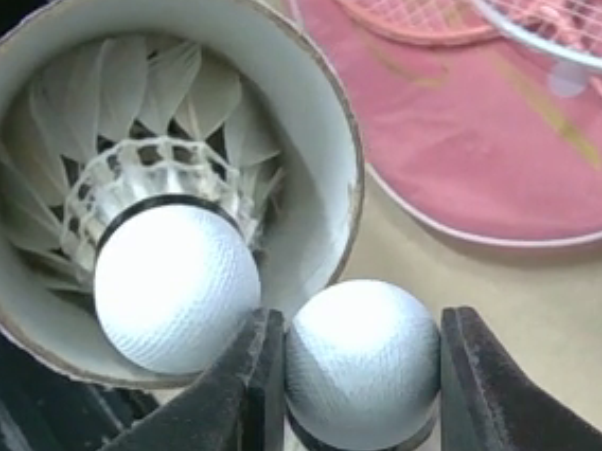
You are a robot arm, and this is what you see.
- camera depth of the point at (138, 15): 7 in
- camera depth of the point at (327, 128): 7 in
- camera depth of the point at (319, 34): 20 in
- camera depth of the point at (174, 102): 7 in
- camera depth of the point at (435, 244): 18 in
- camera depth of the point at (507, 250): 17 in
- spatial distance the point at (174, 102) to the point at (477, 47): 12 in
